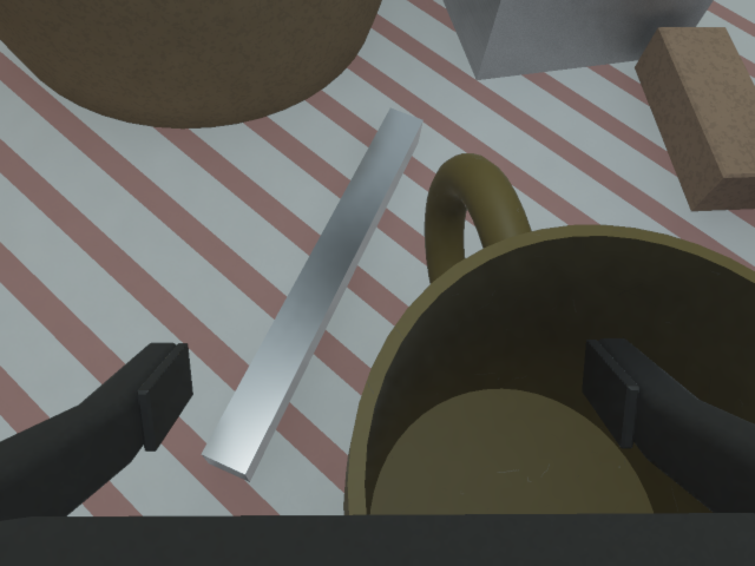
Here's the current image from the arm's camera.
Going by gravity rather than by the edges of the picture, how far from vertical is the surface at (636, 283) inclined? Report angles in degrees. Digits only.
1
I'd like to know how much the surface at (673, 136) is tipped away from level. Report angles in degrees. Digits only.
90
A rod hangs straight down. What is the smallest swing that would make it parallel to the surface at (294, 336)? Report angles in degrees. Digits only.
90
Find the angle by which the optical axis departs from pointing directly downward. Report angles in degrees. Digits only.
28
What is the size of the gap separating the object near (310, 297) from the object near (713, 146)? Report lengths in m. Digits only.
0.086
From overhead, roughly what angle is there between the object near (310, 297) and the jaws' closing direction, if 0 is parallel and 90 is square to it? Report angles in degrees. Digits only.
67
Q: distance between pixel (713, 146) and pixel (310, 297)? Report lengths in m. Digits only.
0.132
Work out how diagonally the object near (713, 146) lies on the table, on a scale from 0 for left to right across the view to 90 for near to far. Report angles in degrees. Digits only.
84
